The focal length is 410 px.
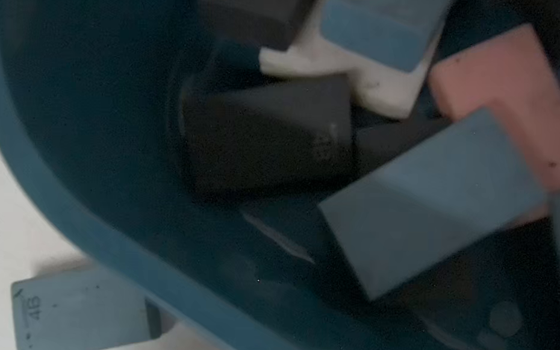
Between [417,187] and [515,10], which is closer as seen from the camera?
[417,187]

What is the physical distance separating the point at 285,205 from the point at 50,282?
7.6 cm

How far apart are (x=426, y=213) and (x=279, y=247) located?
0.130 feet

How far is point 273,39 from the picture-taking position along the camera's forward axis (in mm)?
111

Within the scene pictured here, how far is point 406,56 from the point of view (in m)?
0.103

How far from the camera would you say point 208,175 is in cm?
11.4

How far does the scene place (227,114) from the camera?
0.112 meters

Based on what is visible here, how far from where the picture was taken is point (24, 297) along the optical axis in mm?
115

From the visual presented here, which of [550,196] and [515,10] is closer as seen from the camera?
[550,196]

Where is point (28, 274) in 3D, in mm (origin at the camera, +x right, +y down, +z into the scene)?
(-85, 31, 126)

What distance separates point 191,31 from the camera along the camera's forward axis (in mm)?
125

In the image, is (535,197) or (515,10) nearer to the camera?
(535,197)

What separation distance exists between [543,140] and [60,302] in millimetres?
138

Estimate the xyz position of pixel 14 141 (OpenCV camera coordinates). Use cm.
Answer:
(-4.4, -0.5, 6.4)

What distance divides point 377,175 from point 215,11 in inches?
2.25

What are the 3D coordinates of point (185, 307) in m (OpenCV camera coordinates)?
(-0.014, 0.018, 0.055)

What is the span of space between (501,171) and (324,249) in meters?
0.045

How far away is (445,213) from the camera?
0.322ft

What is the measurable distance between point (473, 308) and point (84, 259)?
0.385 feet

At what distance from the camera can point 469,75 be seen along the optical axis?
115 millimetres

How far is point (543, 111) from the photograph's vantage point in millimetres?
112
